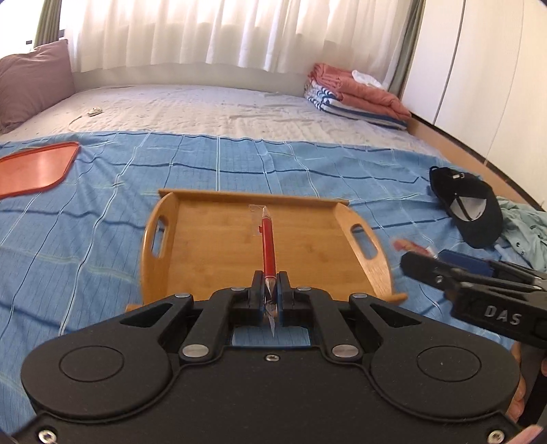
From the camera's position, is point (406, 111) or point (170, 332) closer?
point (170, 332)

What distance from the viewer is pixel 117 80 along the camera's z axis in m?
1.175

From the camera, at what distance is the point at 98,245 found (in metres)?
0.316

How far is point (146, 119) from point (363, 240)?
0.791 metres

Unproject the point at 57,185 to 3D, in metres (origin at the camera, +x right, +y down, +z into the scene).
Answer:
(-0.467, -0.065, 0.403)

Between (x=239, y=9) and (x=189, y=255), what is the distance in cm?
142.6

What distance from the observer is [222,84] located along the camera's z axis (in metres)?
1.366

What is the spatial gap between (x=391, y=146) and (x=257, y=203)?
0.804 m

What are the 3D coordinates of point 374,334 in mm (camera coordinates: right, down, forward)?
(32, 37, 69)

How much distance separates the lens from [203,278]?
0.322 metres

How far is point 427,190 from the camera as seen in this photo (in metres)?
0.675

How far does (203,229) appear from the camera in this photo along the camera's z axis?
395mm

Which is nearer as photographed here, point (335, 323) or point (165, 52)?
point (335, 323)

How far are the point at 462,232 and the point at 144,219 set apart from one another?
0.720 m

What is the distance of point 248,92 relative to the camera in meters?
1.330

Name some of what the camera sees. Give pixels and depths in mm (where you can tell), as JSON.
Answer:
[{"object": "blue checked blanket", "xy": [85, 239], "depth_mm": 316}, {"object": "red Biscoff packet", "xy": [268, 246]}, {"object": "wooden tray", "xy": [211, 253], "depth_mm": 359}]

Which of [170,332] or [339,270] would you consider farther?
[339,270]

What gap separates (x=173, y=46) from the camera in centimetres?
114.7
